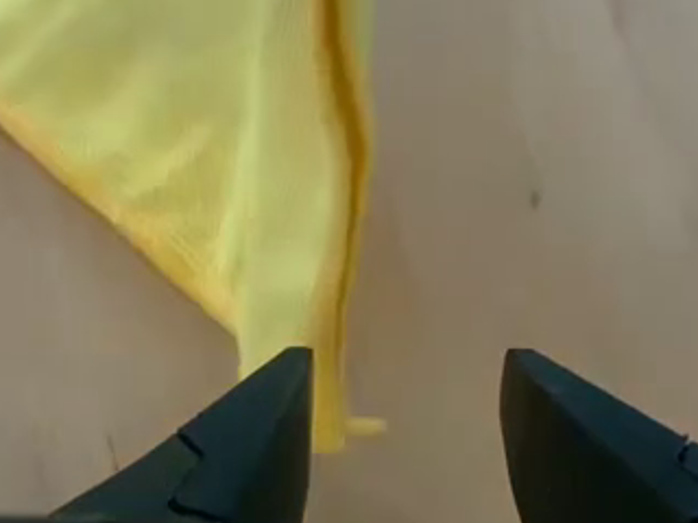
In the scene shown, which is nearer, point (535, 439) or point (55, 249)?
point (535, 439)

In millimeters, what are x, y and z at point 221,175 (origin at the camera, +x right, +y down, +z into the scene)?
(-34, -23, 188)

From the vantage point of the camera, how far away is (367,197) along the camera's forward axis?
0.197 m

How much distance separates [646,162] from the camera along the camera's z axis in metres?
0.220

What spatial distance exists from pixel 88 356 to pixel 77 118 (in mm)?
63

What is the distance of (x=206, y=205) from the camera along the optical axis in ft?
0.605

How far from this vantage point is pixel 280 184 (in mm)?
172

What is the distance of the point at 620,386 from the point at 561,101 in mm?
88

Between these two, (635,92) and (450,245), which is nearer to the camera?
(450,245)

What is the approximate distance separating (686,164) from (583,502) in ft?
0.580

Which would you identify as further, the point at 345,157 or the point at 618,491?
the point at 345,157

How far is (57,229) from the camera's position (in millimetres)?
177

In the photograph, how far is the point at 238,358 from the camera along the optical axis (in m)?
0.177

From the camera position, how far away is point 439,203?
0.201 meters

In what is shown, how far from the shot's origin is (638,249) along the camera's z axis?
210mm

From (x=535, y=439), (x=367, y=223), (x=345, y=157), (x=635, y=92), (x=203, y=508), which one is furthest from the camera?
(x=635, y=92)

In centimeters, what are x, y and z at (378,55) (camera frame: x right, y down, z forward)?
(0.9, -6.1, 21.0)

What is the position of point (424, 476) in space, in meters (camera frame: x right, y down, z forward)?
(0.019, 0.054, 0.179)

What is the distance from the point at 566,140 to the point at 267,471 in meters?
0.173

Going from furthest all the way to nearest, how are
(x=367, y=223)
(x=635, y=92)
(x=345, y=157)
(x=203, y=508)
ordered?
(x=635, y=92)
(x=367, y=223)
(x=345, y=157)
(x=203, y=508)

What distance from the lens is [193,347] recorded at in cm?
17.6

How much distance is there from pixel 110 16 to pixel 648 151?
0.166 meters

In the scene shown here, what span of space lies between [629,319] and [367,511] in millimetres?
93
